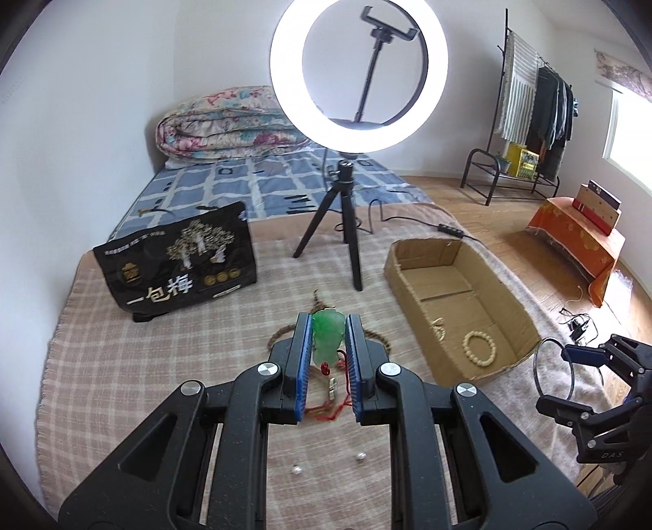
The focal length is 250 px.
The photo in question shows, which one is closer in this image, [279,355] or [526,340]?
[279,355]

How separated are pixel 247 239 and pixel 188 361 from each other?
0.639 feet

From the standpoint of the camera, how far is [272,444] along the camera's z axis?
0.694 feet

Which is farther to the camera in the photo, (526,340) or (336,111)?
(336,111)

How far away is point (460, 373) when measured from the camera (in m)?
0.224

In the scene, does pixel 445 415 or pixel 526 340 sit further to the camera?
pixel 526 340

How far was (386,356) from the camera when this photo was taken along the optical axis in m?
0.087

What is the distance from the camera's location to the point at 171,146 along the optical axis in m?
0.832

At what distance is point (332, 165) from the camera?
0.985 metres

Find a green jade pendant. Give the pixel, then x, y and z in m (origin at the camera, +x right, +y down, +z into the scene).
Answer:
(326,336), at (0.000, 0.038, 0.116)

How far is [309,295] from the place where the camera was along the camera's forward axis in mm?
396

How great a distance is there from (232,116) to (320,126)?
0.851 m

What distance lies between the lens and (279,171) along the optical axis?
89.7 centimetres

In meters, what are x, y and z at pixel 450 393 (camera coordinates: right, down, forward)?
(0.040, 0.044, 0.066)

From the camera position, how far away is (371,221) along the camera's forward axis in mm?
592

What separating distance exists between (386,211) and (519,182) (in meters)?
2.586

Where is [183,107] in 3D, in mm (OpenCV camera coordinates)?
(-586, -610, 771)

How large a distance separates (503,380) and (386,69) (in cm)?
182.2
